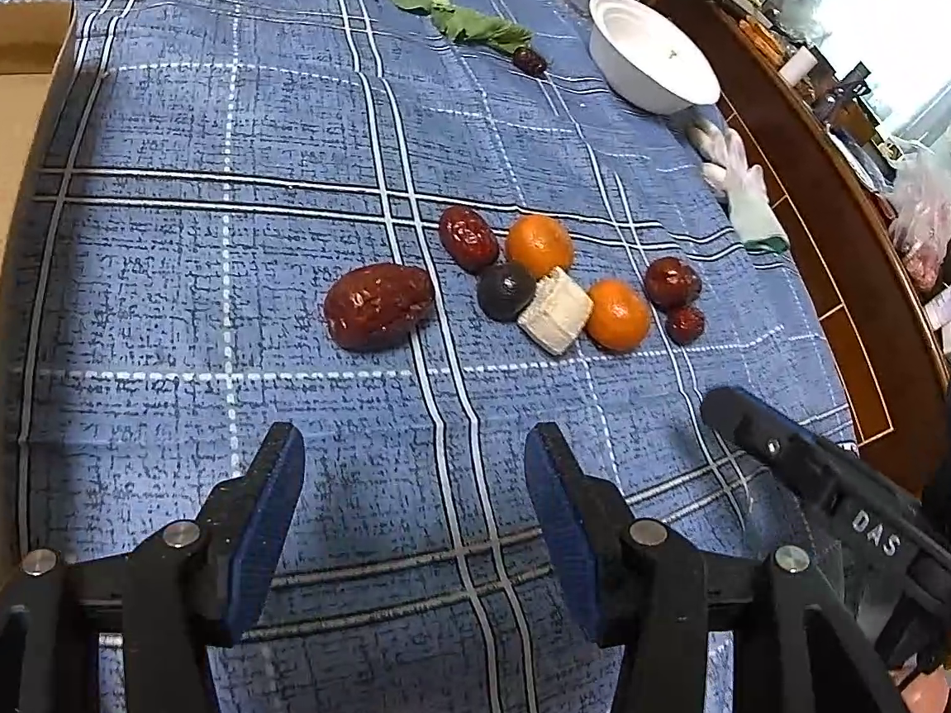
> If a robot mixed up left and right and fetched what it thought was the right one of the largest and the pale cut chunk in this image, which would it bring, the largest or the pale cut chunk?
the largest
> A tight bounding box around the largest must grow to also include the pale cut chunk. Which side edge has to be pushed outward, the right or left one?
right
